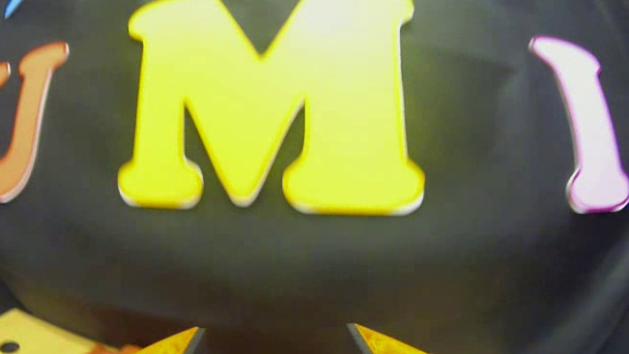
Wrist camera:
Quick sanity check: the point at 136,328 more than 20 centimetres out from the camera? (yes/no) yes
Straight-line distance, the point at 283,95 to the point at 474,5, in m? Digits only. 0.320
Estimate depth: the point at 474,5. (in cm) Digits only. 32.8
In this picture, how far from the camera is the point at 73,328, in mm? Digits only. 390
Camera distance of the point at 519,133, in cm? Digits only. 31.2
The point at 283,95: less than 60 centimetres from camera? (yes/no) yes
